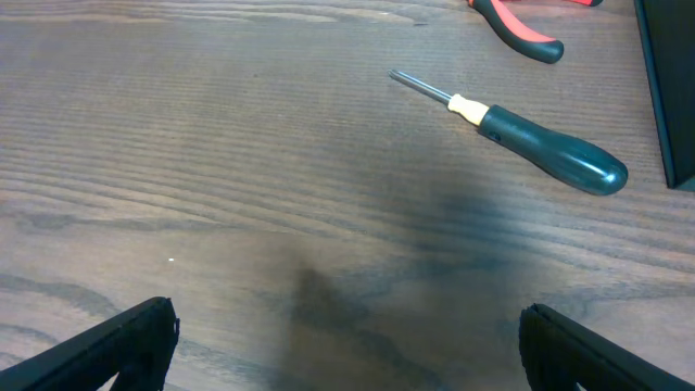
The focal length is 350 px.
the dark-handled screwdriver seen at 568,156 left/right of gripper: right
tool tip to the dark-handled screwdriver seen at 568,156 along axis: 10 cm
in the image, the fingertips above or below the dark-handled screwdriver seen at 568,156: below
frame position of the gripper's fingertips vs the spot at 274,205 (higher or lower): lower
